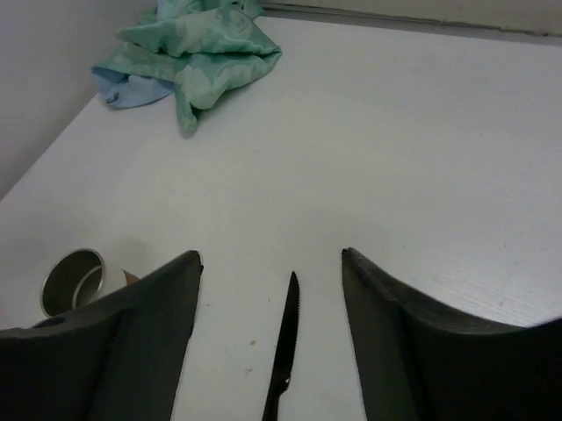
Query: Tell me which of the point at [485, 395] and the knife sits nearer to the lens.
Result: the point at [485, 395]
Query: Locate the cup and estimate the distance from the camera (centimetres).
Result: [73, 280], 39 cm
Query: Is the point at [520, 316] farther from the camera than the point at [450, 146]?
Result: nope
